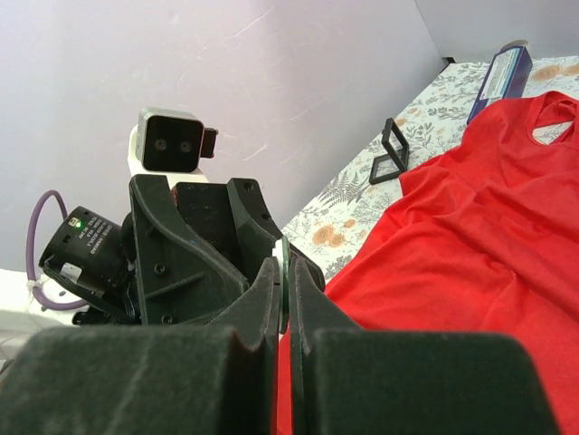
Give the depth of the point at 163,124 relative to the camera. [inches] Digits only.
9.8

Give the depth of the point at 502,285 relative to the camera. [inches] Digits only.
15.0

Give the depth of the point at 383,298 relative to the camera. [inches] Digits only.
18.5

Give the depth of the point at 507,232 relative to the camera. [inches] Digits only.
16.4

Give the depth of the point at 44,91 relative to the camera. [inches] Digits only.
21.7

